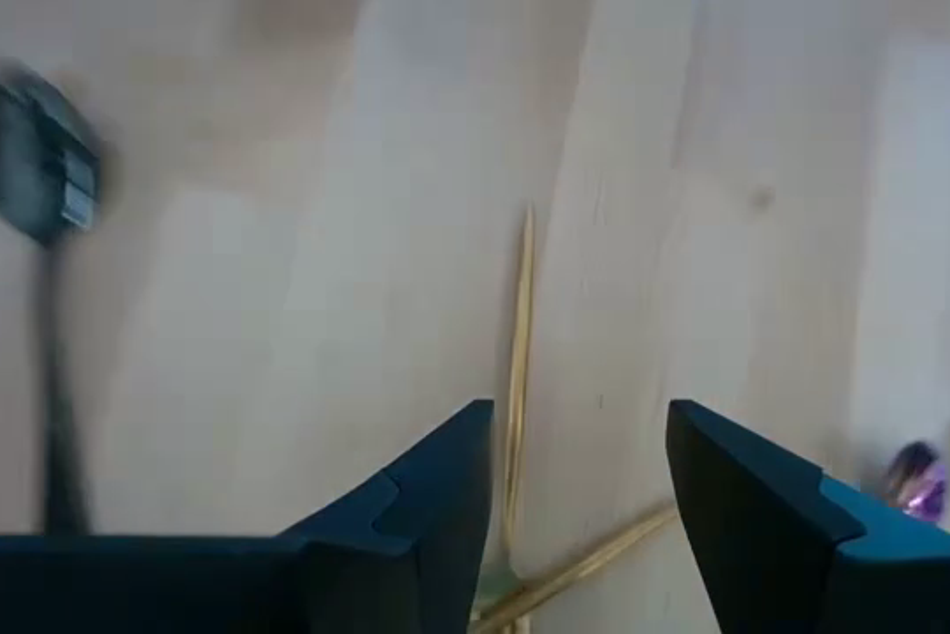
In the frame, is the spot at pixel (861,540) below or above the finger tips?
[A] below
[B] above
A
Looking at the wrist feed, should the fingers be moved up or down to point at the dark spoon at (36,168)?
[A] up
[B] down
A
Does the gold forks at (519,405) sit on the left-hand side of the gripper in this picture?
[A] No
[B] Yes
B
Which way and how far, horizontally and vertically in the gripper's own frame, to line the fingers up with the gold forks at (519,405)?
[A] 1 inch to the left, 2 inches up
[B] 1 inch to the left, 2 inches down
B
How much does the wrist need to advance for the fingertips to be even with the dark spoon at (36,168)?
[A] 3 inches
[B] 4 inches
B
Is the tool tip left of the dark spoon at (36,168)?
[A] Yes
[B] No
B
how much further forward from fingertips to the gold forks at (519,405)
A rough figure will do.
4 inches
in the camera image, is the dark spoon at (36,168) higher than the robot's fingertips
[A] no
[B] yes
B
